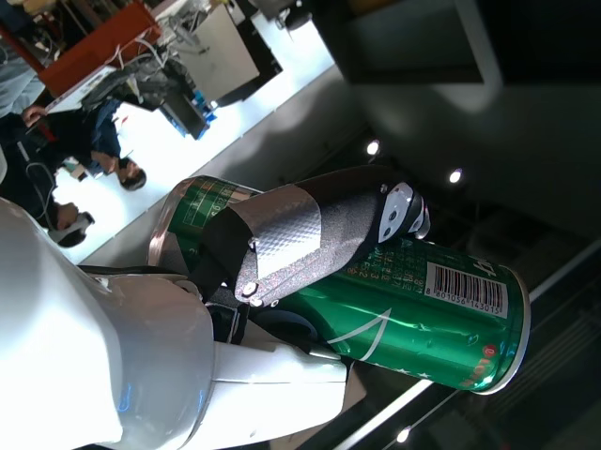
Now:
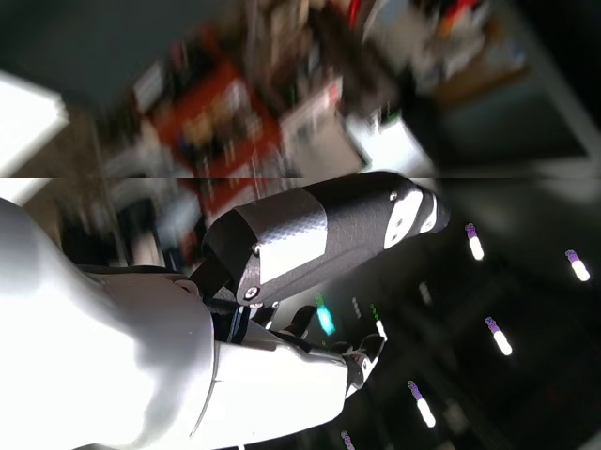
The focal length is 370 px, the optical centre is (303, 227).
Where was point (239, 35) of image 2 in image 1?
out of view
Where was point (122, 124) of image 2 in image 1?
out of view
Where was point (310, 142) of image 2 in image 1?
[200, 36]
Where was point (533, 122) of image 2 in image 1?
[443, 38]
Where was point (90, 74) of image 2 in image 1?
out of view
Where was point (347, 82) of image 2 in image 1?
out of view
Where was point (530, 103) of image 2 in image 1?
[442, 17]
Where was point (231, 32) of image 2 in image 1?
out of view
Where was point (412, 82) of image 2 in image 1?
out of view
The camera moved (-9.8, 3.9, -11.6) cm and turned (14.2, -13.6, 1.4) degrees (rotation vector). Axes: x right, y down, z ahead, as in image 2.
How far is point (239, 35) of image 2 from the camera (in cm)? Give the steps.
In image 1: out of view, so can't triangulate
Depth by eye: about 205.3 cm
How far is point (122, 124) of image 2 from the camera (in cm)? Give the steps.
In image 1: out of view, so can't triangulate
Depth by eye: about 155.0 cm
